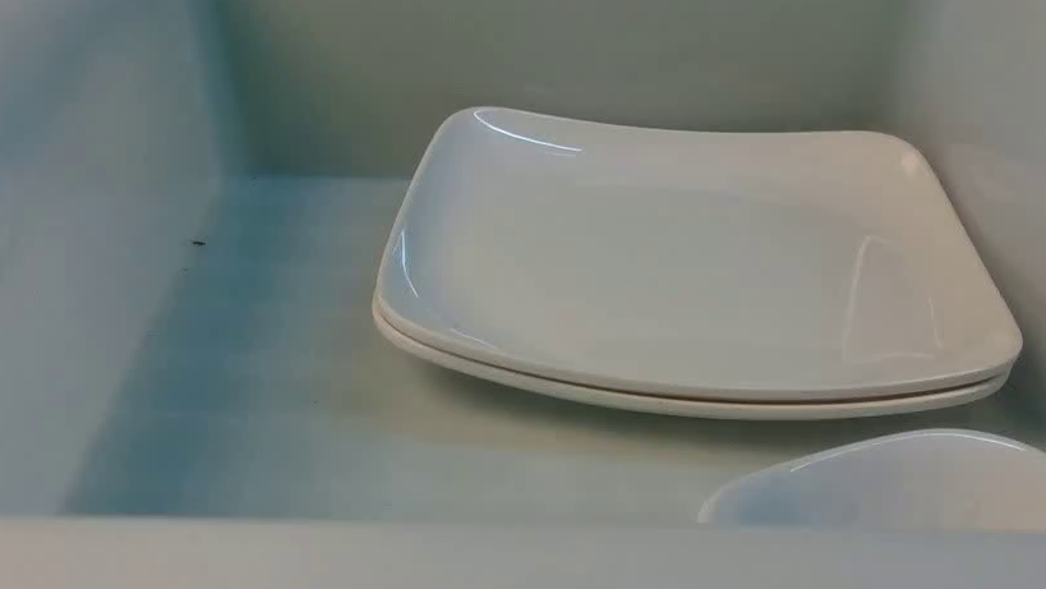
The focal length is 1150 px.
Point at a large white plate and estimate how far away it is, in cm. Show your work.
Pixel: (654, 263)
Edge pixels: (389, 240), (989, 279)
Apparent size = sqrt((989 - 389)**2 + (279 - 240)**2) = 601 px
Physical size ~ 23.6 cm
Distance from the camera = focal length * physical size / apparent size = 1150 * 23.6 / 601 = 45.2 cm
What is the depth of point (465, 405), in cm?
42.5
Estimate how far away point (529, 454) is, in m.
0.401
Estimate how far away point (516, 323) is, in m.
0.431
